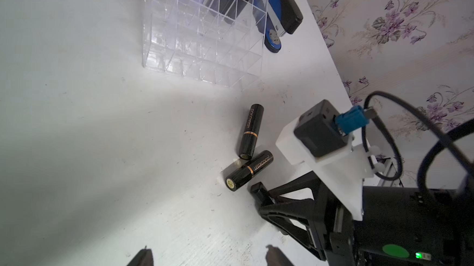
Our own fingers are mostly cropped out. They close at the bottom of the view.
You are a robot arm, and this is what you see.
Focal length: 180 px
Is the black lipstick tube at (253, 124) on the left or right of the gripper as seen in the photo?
right
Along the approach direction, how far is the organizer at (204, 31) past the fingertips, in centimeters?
24.4
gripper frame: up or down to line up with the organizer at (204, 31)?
up
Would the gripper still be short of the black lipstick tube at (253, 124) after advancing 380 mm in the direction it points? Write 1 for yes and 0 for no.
0
